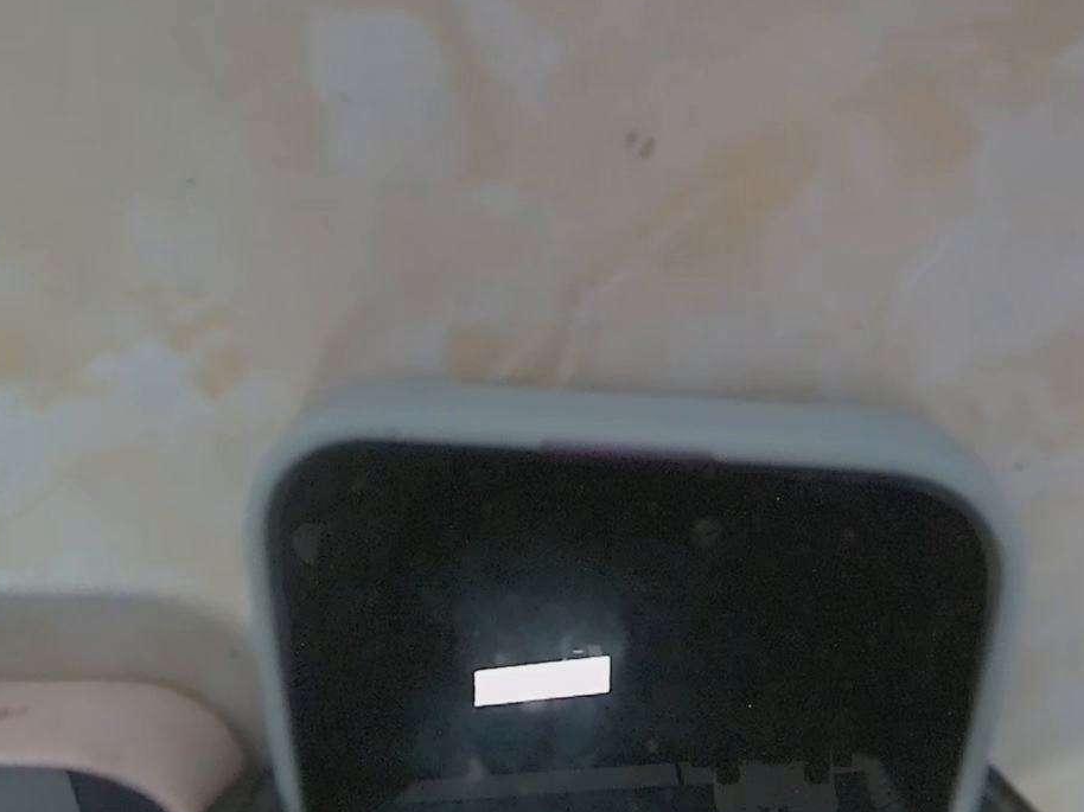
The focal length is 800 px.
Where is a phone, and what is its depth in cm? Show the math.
Position in the image: (636, 634)
Edge pixels: (263, 688), (1003, 688)
Size in the image = 1003 - 263 = 740 px
True size ≈ 7.3 cm
Distance = focal length × true size / size in the image = 800 × 7.3 / 740 = 7.9 cm
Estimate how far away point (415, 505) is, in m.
0.075
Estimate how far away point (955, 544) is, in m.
0.074
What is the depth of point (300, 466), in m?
0.074
